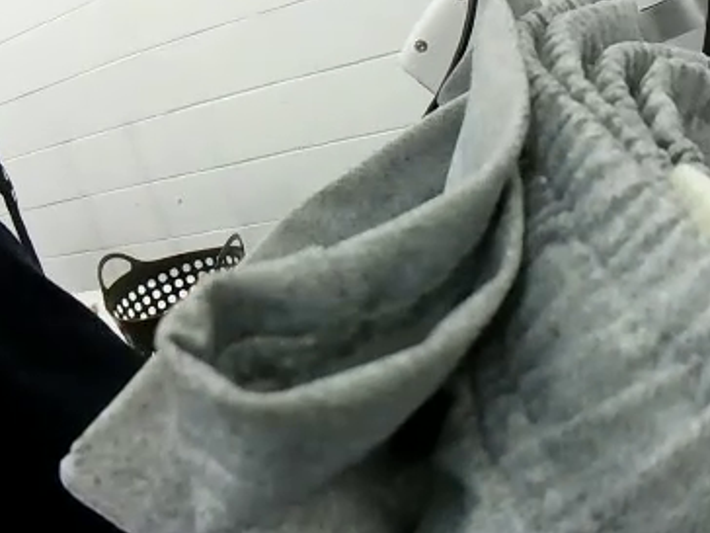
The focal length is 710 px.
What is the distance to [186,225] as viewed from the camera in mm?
2090

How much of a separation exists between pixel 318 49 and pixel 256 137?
0.31m

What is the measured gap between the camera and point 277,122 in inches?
73.39

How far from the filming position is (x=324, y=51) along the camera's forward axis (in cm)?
175.1

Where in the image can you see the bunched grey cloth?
(556, 385)

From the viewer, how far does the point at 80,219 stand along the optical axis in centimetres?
221.6

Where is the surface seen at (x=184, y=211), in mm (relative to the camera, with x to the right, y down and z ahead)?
(-512, -160, 2071)

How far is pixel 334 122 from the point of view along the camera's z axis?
1820 mm

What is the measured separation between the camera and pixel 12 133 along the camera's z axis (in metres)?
2.15

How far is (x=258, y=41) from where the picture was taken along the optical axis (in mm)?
1784

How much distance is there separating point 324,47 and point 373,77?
148 millimetres

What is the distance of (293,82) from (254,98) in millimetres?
123

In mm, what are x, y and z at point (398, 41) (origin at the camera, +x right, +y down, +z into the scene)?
(110, -557, 1694)

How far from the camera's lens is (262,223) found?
6.573ft
